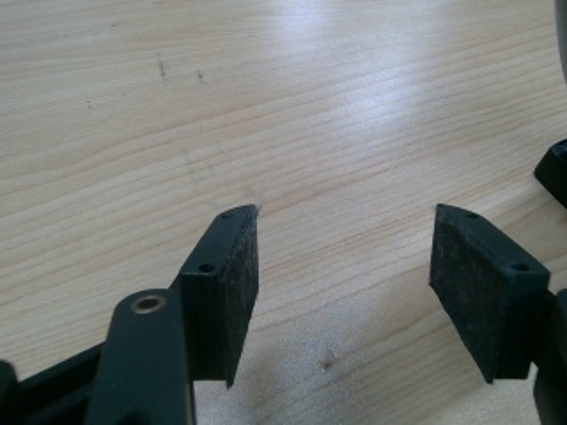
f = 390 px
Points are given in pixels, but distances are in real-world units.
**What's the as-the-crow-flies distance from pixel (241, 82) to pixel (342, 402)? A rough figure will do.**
Measured point to point, pixel (241, 82) and pixel (342, 402) are 7 inches apart.

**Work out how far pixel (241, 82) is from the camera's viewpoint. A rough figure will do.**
Seen from the camera, pixel (241, 82) lies at a depth of 9 inches.

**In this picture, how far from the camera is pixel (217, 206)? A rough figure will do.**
Measured from the camera, pixel (217, 206) is 7 inches away.

